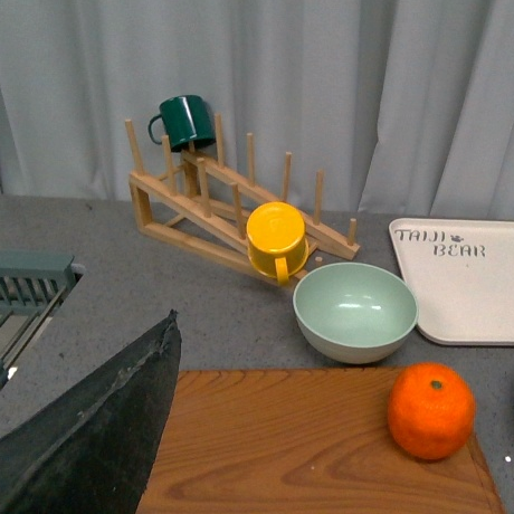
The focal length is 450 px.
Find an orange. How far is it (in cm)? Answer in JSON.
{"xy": [430, 409], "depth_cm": 35.2}
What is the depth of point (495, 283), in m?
0.628
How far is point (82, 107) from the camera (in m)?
0.696
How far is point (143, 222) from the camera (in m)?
0.668
